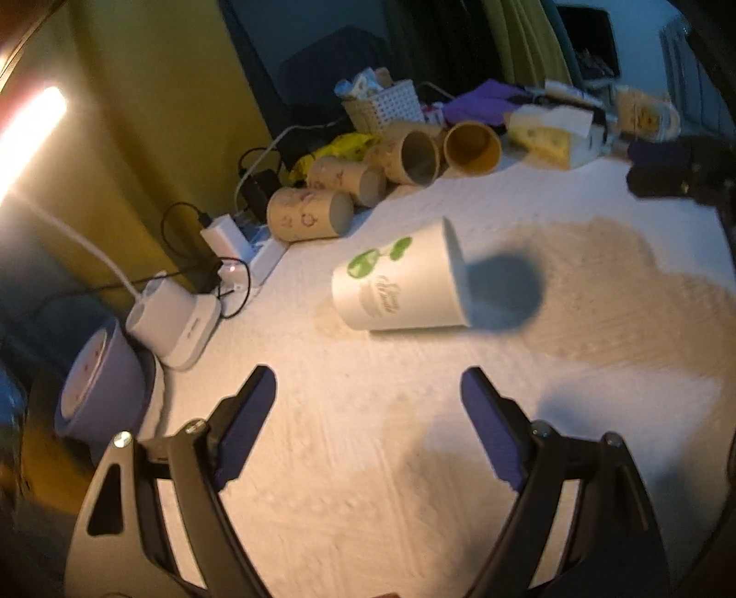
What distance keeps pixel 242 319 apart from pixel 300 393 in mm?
131

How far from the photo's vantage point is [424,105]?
1.377ft

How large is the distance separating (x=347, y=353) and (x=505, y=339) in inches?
4.43

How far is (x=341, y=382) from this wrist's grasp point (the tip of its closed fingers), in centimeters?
6.6

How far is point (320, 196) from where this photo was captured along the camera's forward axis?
289 mm

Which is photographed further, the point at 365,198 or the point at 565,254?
the point at 365,198

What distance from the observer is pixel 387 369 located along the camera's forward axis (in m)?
0.18

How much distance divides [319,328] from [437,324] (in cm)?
10.5

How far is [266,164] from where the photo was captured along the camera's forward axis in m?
0.36

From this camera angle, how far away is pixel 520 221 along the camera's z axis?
229mm

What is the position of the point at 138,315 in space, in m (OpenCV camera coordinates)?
(-0.263, 0.020, 0.247)

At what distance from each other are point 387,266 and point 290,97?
16.85 inches

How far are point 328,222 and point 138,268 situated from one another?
239mm

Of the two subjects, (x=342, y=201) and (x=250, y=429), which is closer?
(x=250, y=429)

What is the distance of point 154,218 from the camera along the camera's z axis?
0.26 meters

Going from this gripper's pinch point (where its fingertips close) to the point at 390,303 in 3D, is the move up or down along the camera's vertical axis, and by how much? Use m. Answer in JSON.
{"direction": "up", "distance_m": 0.032}

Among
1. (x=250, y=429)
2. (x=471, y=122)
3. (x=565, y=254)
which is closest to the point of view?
(x=250, y=429)

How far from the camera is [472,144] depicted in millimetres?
297

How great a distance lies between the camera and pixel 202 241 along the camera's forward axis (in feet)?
1.02

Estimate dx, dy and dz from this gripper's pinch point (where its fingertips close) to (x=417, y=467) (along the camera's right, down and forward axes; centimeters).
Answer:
(2.9, 5.9, 0.3)

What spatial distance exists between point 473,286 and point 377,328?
0.266ft

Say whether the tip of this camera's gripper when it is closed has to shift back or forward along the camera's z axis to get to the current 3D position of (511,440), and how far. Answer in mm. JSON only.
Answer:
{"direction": "back", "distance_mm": 63}

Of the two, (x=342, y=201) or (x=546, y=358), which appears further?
(x=342, y=201)

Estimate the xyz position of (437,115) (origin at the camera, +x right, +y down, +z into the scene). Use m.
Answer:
(0.124, -0.315, 0.403)

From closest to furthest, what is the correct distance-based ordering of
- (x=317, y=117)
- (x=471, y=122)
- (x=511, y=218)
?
(x=511, y=218)
(x=471, y=122)
(x=317, y=117)

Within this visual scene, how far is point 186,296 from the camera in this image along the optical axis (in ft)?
0.99

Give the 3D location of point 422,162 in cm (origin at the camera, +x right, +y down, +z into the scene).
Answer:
(7.4, -17.8, 33.4)
